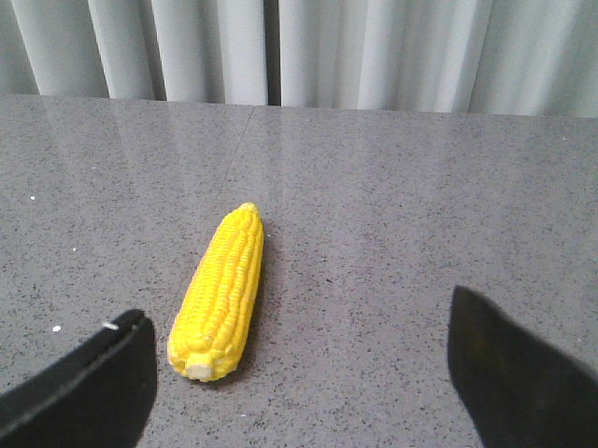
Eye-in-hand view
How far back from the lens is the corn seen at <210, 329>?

~11.4 in

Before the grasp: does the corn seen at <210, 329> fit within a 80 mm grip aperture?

Yes

